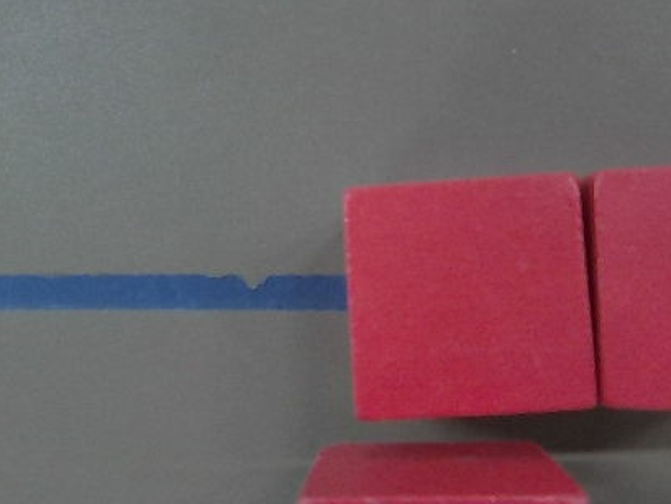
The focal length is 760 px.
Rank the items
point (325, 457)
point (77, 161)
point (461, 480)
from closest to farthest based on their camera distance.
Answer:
point (461, 480) < point (325, 457) < point (77, 161)

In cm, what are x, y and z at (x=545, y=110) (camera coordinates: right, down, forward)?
(5.8, -3.9, 20.6)

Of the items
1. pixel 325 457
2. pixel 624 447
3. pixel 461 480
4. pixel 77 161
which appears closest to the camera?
pixel 461 480

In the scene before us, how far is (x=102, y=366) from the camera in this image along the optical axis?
0.221 metres

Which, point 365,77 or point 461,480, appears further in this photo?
point 365,77

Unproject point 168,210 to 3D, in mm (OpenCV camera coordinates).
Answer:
(-47, -12, 219)

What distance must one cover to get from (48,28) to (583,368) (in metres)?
0.176

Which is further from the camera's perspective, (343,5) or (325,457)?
(343,5)

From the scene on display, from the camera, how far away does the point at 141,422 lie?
0.219 meters

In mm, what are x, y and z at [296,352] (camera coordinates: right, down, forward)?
(-11, 28, 214)

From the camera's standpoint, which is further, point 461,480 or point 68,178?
point 68,178

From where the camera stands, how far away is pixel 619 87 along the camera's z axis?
8.02 inches

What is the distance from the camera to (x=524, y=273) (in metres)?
0.161

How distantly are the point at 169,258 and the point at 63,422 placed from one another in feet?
0.179

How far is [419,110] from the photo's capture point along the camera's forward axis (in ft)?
0.692

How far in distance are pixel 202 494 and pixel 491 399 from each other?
0.096 meters

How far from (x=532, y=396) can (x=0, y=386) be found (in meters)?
0.151

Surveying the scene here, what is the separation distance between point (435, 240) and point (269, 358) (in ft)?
0.238

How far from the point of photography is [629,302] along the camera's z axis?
157 mm

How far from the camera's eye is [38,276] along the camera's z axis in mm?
224

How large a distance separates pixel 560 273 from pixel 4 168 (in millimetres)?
161

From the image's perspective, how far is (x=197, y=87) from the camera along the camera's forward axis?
219 millimetres

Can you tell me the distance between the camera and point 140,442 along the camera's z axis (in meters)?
0.219
